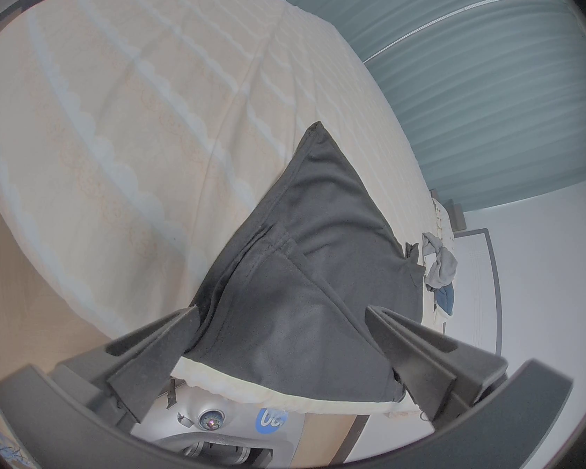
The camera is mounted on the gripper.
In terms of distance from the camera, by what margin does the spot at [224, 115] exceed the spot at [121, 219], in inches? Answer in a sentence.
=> From the camera, the spot at [224, 115] is more distant than the spot at [121, 219] by 2.4 inches.
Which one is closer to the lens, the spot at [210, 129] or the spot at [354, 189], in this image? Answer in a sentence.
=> In the depth comparison of the spot at [210, 129] and the spot at [354, 189], the closer one is the spot at [210, 129].
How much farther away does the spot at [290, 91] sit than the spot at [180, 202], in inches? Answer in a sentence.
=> Compared with the spot at [180, 202], the spot at [290, 91] is farther from the lens by 4.2 inches.
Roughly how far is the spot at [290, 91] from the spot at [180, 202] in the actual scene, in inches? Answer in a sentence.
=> The distance separating the spot at [290, 91] and the spot at [180, 202] is roughly 9.2 inches.
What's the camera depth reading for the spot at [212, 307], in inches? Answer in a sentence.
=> In this image, the depth of the spot at [212, 307] is roughly 4.7 inches.
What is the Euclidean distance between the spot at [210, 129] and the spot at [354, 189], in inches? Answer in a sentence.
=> The estimated distance from the spot at [354, 189] to the spot at [210, 129] is 8.8 inches.
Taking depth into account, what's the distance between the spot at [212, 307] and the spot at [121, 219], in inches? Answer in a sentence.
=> The spot at [212, 307] and the spot at [121, 219] sit about 3.5 inches from each other.
